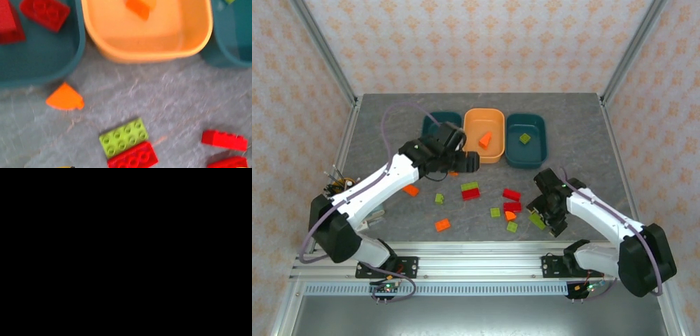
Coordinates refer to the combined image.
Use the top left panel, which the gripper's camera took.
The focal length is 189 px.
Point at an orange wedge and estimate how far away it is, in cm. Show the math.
Pixel: (64, 97)
Opposite edges: (55, 91), (73, 109)
Apparent span = √((73 − 55)² + (109 − 91)²) = 25 px
Actual span ≈ 3.0 cm
Distance = focal length × actual span / apparent span = 189 × 3.0 / 25 = 22.7 cm
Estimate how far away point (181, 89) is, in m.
0.304
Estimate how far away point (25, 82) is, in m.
0.180
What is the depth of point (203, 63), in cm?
31.9
